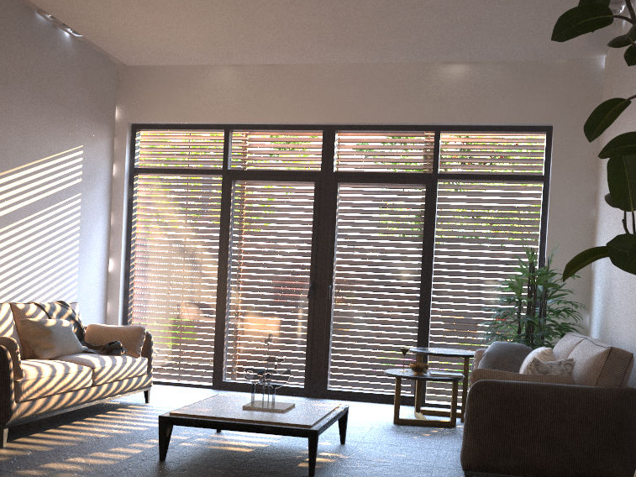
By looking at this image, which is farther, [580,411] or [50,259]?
[50,259]

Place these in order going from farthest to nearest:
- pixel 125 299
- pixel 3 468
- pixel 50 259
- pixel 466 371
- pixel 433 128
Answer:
pixel 125 299, pixel 433 128, pixel 50 259, pixel 466 371, pixel 3 468

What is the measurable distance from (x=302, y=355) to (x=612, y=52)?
423 cm

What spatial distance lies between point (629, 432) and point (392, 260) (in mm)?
4063

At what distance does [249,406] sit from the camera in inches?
198

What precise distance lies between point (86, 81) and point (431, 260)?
4006mm

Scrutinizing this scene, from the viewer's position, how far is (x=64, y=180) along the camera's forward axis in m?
7.48

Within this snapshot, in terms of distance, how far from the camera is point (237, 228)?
8264 mm

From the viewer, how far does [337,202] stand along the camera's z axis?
7973 millimetres

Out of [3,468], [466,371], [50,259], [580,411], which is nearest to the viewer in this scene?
[580,411]

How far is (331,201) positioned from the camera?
7981 millimetres

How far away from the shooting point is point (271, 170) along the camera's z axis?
27.0ft

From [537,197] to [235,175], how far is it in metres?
3.19

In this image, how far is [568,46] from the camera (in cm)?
678

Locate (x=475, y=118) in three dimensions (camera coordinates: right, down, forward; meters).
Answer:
(1.58, -1.20, 7.63)

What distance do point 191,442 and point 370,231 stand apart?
3.41m

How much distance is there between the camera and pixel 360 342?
25.8ft

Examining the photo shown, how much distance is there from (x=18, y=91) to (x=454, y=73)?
414cm

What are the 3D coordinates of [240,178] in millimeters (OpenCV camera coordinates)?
(-841, -647, 8213)

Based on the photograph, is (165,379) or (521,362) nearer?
(521,362)

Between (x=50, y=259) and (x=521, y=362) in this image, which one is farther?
(x=50, y=259)

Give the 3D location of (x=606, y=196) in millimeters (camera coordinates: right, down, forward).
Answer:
(934, -133, 2428)

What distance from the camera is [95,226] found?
8.07 m
